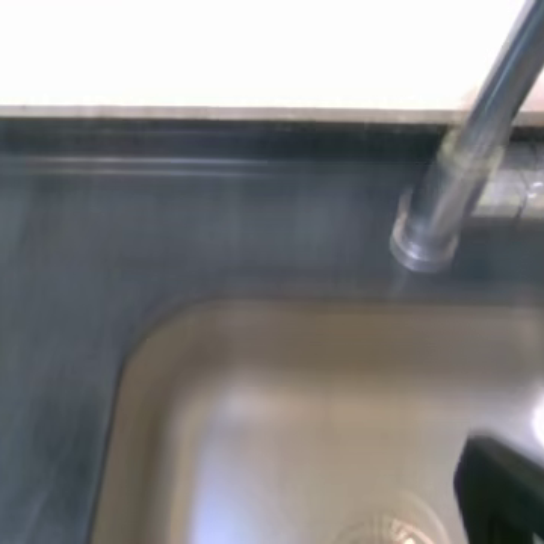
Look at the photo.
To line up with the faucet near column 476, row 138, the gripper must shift right.
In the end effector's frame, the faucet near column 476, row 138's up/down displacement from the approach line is 1.0cm up.
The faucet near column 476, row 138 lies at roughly 29.2cm from the camera.
